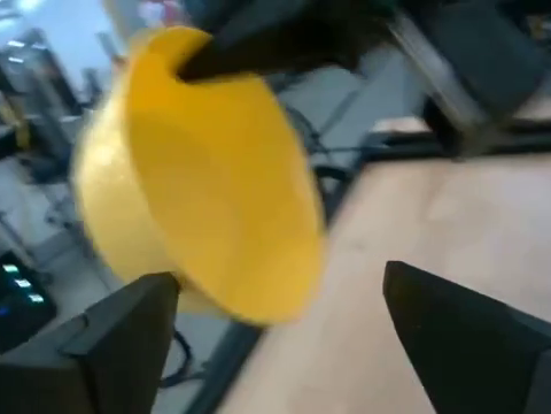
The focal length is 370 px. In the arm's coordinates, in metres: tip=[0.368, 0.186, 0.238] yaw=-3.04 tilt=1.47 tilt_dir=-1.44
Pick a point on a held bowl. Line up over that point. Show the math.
Held bowl: at (207, 173)
Spot straight below the gripper: below the picture
Error right in the picture ≈ -0.026 m
Error up in the picture ≈ 0.083 m
Picture right, in the arm's axes = (cos(yaw), sin(yaw)) = (cos(-3.04), sin(-3.04)) = (-0.995, -0.101)
Picture up, in the arm's axes = (-sin(yaw), cos(yaw)) = (0.101, -0.995)
Move = error right · picture right + error up · picture up = -0.026 · (-0.995, -0.101) + 0.083 · (0.101, -0.995) = (0.034, -0.080) m
New position = tip + move = (0.368, 0.186) + (0.034, -0.080) = (0.402, 0.106) m
Length of the move = √(0.034² + (-0.080)²) = 0.087 m
Lined up before the move (within 0.02 m)? 0.087 ≥ 0.02, so no
